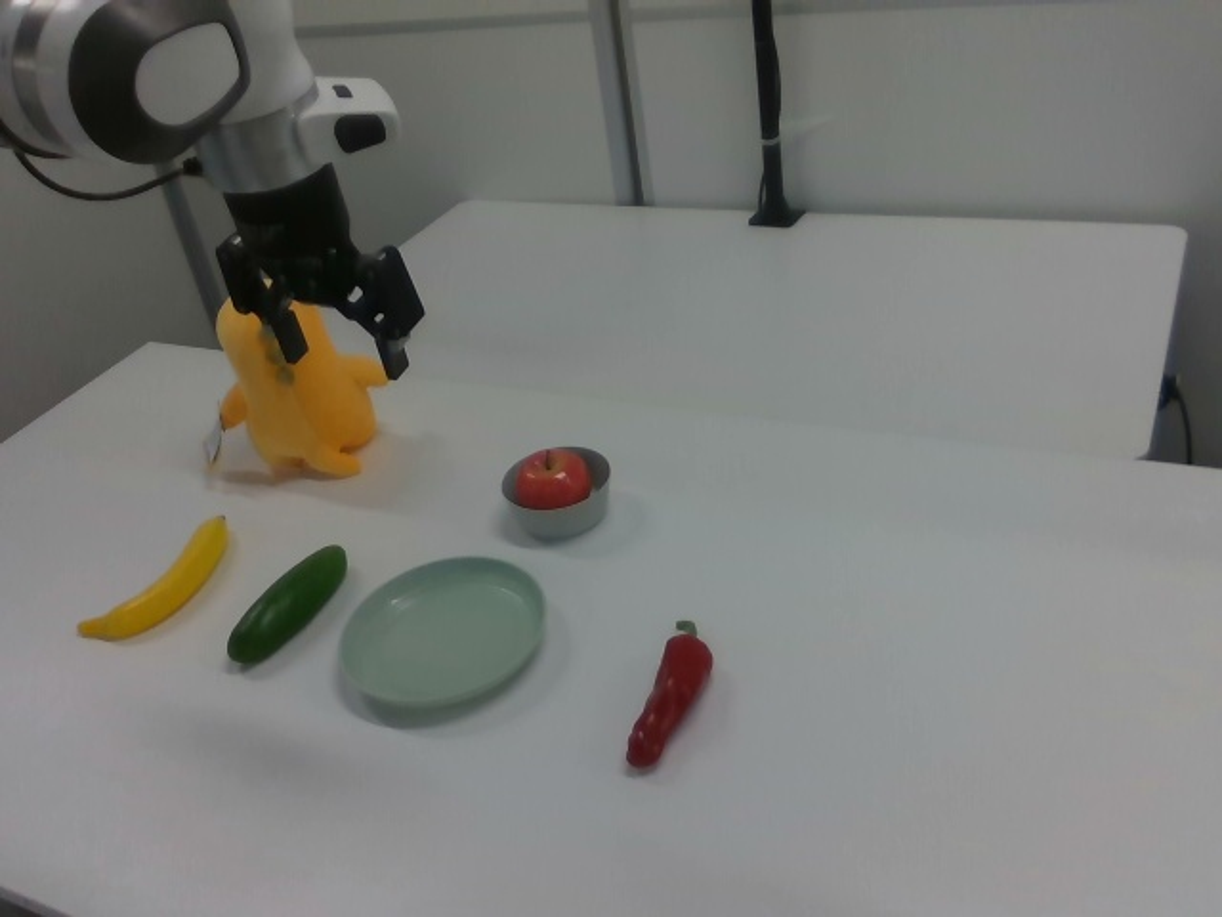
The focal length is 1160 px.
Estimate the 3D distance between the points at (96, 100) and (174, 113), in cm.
4.1
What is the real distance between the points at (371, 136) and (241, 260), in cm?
15.6
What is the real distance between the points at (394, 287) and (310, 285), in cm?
6.0
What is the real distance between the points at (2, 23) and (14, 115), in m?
0.047
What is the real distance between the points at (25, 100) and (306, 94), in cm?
16.6
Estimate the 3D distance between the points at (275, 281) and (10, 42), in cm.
23.9
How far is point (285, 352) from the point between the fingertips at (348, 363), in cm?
4.9
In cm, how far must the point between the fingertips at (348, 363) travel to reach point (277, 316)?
6.3
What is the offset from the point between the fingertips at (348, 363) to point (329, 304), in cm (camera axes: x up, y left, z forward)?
3.8, 0.1, -5.5
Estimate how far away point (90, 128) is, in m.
0.616
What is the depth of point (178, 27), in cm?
62.2
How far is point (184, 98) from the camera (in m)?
0.636
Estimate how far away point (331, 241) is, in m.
0.785
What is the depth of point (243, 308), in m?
0.867
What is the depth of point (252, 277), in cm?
85.8
